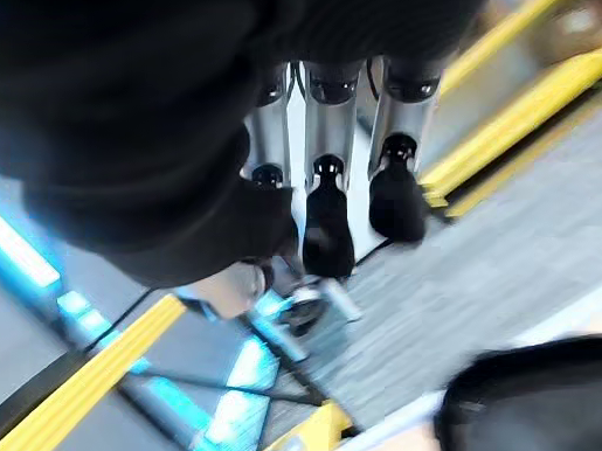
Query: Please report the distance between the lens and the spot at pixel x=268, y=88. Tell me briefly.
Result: 3.2 inches from the camera.
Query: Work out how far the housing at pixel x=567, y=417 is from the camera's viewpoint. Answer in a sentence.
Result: I'd estimate 8.2 inches.
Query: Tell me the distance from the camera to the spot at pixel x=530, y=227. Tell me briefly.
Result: Looks like 51.9 inches.
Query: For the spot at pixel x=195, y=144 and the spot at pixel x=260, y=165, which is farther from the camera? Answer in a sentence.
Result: I'd go with the spot at pixel x=260, y=165.
